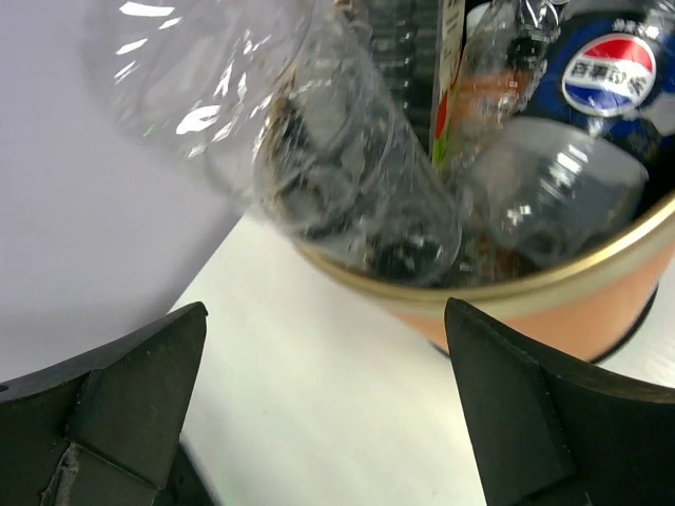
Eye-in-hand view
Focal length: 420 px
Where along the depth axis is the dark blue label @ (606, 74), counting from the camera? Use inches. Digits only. 5.8
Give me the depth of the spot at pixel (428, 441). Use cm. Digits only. 39.0
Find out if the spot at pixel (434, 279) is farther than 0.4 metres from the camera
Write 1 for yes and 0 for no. 0
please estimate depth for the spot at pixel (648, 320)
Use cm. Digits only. 34.3
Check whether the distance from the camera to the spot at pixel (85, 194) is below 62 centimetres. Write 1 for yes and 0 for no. 1
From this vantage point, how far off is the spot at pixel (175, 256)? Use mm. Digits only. 603
